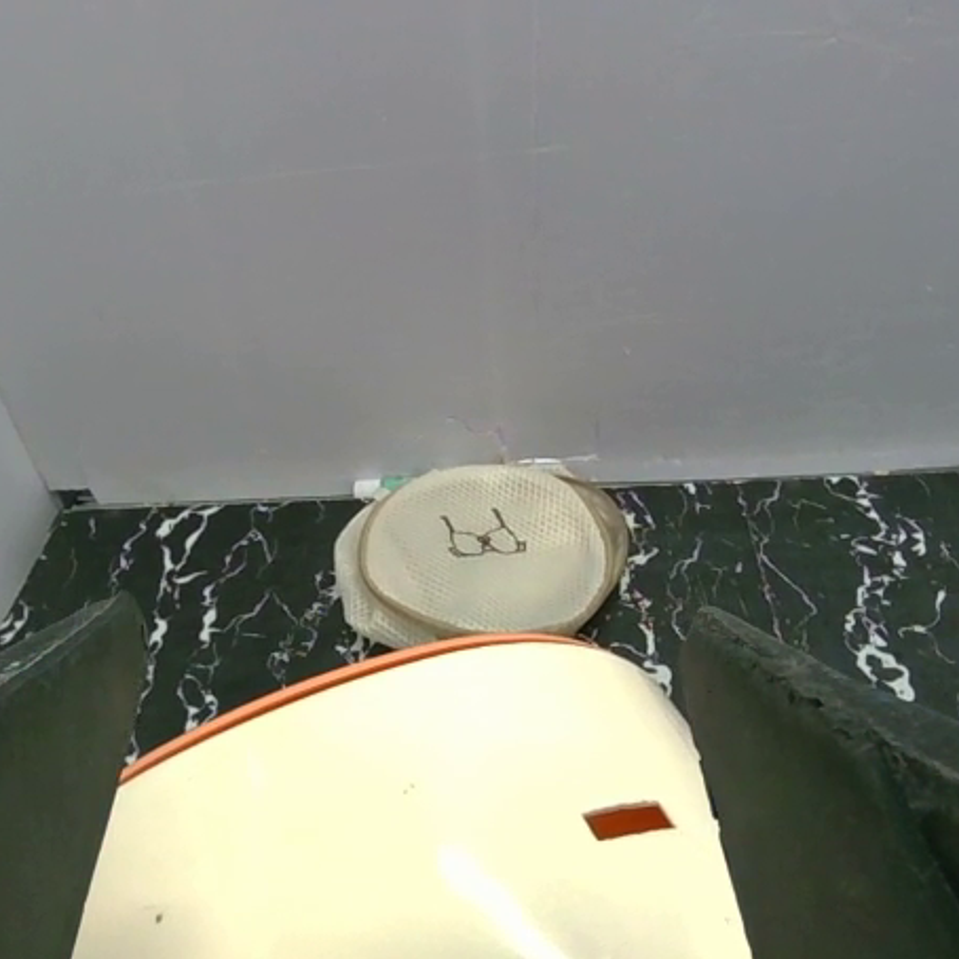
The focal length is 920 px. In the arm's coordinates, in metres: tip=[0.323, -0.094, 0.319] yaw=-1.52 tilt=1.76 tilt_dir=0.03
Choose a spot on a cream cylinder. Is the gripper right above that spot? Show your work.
Cream cylinder: pixel (429, 848)
Going straight down, the gripper lands at: (445, 843)
Offset right in the picture ≈ -0.003 m
Offset up in the picture ≈ -0.001 m
Picture right, in the arm's axes = (cos(yaw), sin(yaw)) = (cos(-1.52), sin(-1.52)) = (0.051, -0.999)
Picture up, in the arm's axes = (-sin(yaw), cos(yaw)) = (0.999, 0.051)
Move = offset right × picture right + offset up × picture up = -0.003 × (0.051, -0.999) + (-0.001) × (0.999, 0.051) = (-0.001, 0.003) m
Target = tip + move = (0.323, -0.094) + (-0.001, 0.003) = (0.322, -0.091) m
Distance to move = √((-0.001)² + 0.003²) = 0.003 m
Lined up (within 0.02 m)? 0.003 < 0.02, so yes
